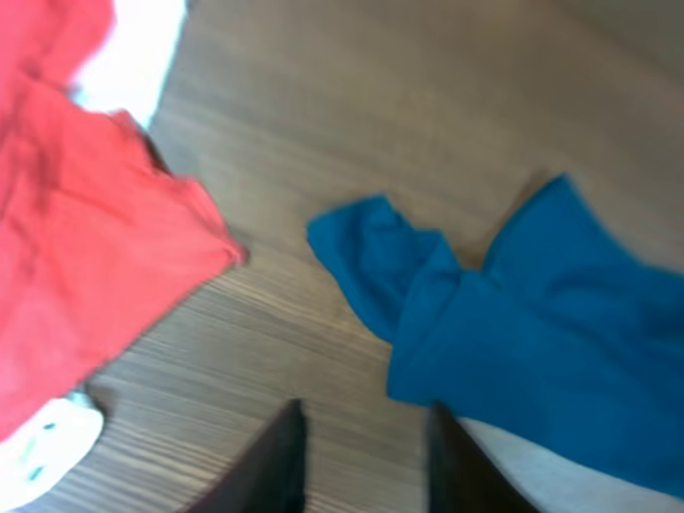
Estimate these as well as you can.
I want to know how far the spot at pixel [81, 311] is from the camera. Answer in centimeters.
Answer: The depth is 35.3 cm.
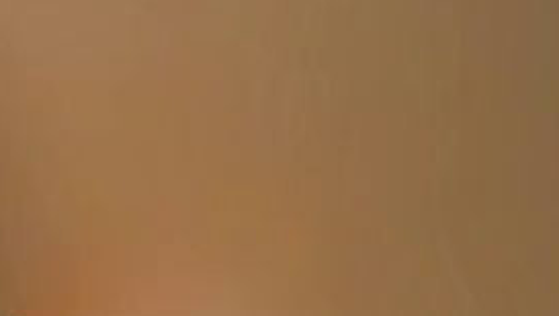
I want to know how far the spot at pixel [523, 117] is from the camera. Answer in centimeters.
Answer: The depth is 51.3 cm.
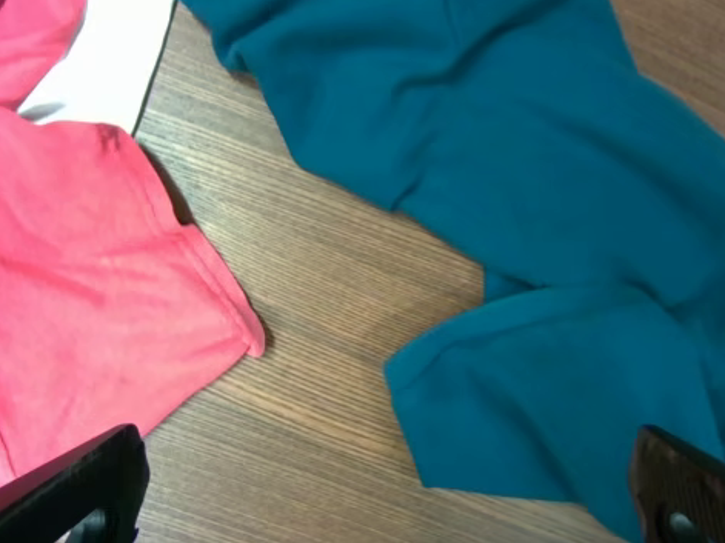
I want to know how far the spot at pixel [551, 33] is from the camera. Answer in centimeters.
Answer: The depth is 29.3 cm.
